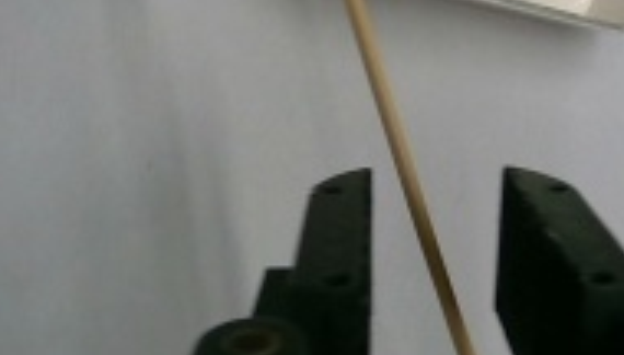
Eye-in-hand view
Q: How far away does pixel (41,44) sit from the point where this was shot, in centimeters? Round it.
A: 12 centimeters
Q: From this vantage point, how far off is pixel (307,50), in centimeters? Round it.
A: 16 centimeters
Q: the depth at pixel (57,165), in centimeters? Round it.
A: 12 centimeters
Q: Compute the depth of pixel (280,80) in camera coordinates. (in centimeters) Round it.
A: 15 centimeters
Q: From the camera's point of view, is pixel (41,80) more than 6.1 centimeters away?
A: yes
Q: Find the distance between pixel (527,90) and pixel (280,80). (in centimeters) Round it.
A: 9 centimeters
